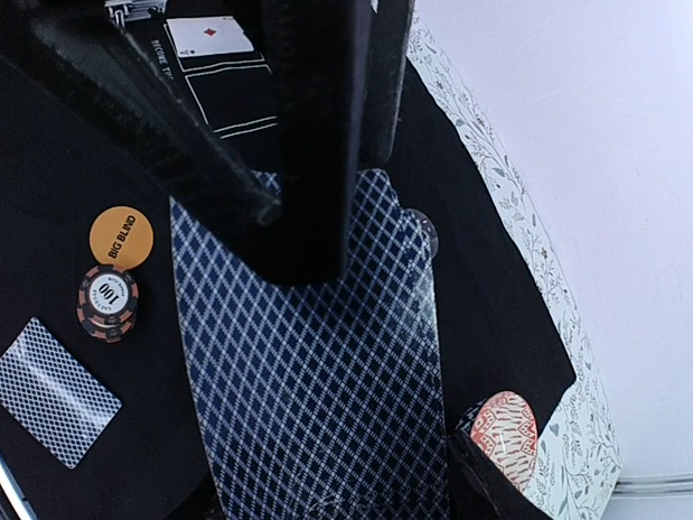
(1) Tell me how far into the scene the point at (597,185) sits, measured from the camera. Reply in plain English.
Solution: I'd estimate 490 mm.
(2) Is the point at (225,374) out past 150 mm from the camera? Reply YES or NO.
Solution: NO
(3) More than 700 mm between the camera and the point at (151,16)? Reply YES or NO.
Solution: NO
